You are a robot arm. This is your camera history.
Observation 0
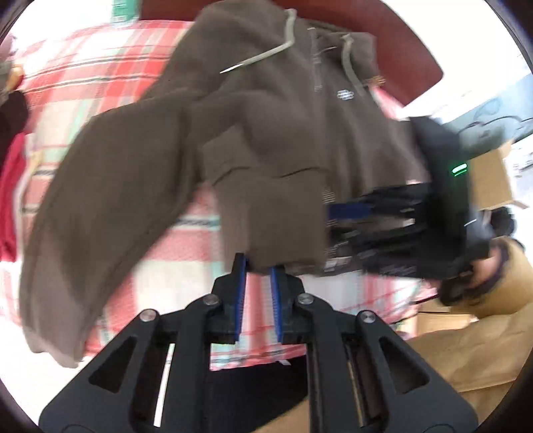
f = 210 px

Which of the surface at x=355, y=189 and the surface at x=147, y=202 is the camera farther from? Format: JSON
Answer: {"answer": "surface at x=355, y=189"}
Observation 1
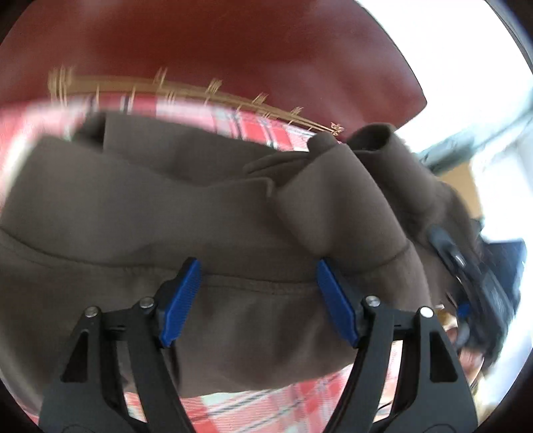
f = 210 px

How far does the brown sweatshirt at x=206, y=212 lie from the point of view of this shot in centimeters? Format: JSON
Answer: {"answer_cm": 12.8}
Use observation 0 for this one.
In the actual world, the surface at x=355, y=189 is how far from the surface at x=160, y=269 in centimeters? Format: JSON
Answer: {"answer_cm": 25.2}
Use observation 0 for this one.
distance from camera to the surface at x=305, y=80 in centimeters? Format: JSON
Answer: {"answer_cm": 21.8}
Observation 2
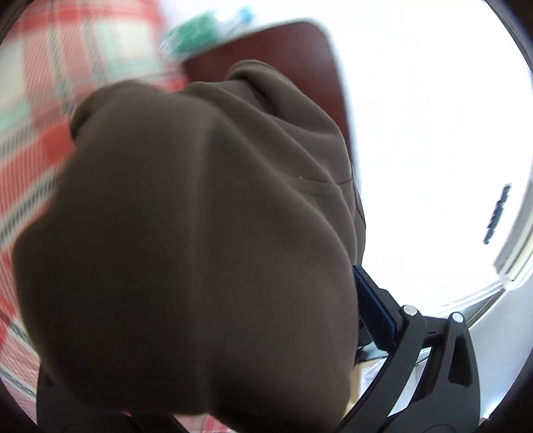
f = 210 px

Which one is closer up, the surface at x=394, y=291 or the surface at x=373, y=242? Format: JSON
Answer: {"answer": "surface at x=373, y=242"}
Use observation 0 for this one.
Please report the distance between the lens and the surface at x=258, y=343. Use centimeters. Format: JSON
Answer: {"answer_cm": 19.8}
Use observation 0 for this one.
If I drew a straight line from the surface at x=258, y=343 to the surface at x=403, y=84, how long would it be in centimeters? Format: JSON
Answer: {"answer_cm": 73.9}
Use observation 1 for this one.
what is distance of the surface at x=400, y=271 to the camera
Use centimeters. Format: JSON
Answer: {"answer_cm": 9.5}
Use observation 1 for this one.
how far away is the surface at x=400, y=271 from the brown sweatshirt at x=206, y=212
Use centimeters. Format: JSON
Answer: {"answer_cm": 12.4}
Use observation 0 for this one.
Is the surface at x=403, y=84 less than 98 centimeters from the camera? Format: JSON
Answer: {"answer": true}
